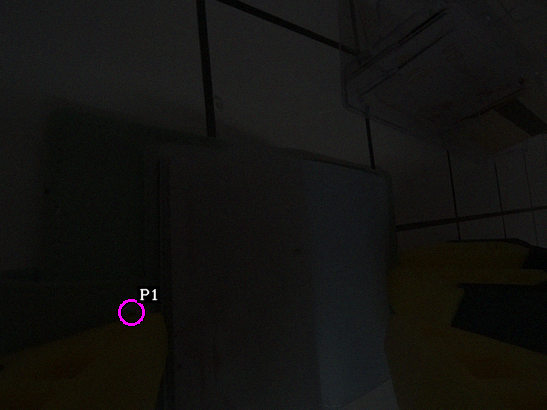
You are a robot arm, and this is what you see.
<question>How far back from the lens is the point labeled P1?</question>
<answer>95 mm.</answer>
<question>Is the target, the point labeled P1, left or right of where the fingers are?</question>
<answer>Left.</answer>
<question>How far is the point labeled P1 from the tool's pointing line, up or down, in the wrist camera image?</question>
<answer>3 mm up.</answer>
